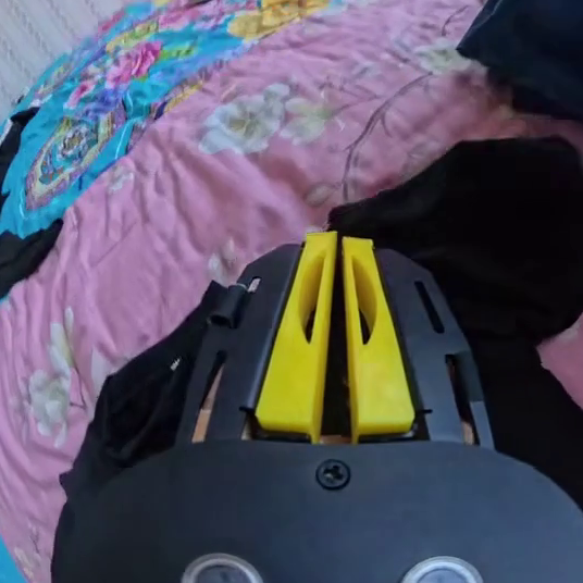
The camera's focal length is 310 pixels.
Point to a bed. Answer: <178, 181>
Is the spot at <235, 153> more remote from the camera than the spot at <319, 21>? Answer: no
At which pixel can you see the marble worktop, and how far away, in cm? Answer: I can't tell, because I don't see any marble worktop.
i need the depth for the pink quilt located at <233, 193> Answer: The pink quilt located at <233, 193> sits about 35.1 cm away.
